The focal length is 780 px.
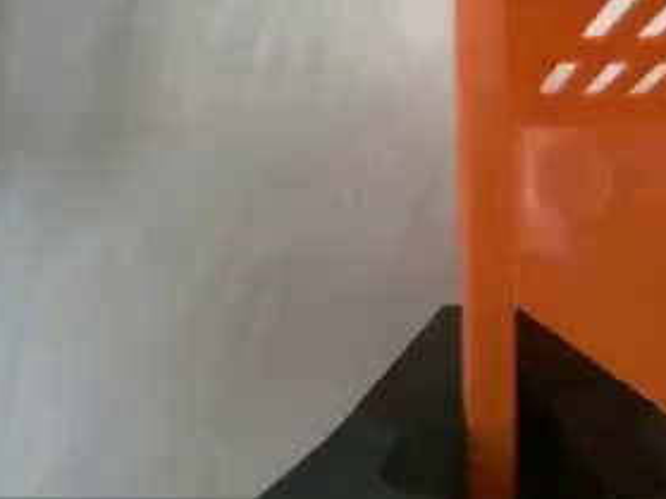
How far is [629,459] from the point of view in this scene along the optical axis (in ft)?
0.20

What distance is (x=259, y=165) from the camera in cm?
16.0

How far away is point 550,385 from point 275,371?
0.09 metres

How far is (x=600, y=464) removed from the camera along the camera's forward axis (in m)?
0.06

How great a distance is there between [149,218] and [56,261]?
2.2cm

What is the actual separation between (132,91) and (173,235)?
0.03m

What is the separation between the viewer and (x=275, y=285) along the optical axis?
159mm

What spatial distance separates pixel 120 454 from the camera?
6.52 inches

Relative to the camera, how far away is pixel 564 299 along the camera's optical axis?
0.15 meters

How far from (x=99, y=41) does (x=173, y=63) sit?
0.02 m

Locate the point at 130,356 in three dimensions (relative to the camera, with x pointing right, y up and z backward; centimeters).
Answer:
(-4.1, -2.2, -16.5)

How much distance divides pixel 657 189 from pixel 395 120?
2.13 inches

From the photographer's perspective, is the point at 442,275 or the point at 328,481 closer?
the point at 328,481

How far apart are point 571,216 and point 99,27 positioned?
10.5 centimetres

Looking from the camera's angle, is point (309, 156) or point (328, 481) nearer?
point (328, 481)

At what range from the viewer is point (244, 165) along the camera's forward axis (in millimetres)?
160

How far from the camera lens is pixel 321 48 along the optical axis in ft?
0.52

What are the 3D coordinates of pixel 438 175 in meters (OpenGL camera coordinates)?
(0.021, 0.015, -0.153)

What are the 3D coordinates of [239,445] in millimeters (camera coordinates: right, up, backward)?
(-18, -39, -161)

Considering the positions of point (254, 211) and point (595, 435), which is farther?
point (254, 211)

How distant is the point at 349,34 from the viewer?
156mm
